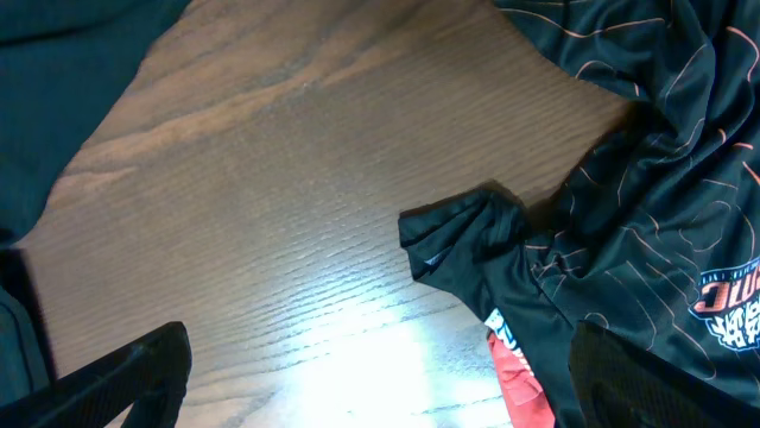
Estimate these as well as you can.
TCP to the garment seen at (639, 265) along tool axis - 0.113 metres.
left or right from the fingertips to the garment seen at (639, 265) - Right.
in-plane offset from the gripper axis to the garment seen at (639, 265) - 0.148 metres right; 0.046 metres down.
